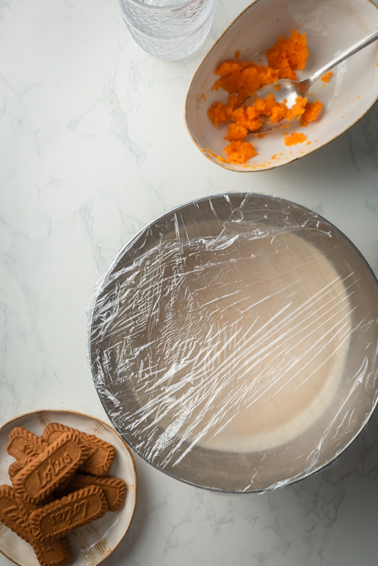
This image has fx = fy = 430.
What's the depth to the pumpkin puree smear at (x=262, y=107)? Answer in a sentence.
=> The pumpkin puree smear at (x=262, y=107) appears at a camera distance of 30.6cm.
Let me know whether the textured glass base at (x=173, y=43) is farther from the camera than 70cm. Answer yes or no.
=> No
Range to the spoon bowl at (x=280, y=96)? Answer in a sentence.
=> The spoon bowl at (x=280, y=96) appears at a camera distance of 30.6cm.
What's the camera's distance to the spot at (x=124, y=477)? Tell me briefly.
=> The camera depth at the spot at (x=124, y=477) is 31.8cm.
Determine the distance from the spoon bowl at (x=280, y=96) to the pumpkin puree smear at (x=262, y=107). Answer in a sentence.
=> The spoon bowl at (x=280, y=96) and the pumpkin puree smear at (x=262, y=107) sit about 1.6cm from each other.
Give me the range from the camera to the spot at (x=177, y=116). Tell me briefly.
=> The camera is separated from the spot at (x=177, y=116) by 32.9cm.
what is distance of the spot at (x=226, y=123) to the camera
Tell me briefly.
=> Measured from the camera, the spot at (x=226, y=123) is 31.8cm away.
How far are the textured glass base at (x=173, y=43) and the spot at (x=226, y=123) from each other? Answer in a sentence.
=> The direct distance between the textured glass base at (x=173, y=43) and the spot at (x=226, y=123) works out to 6.7cm.
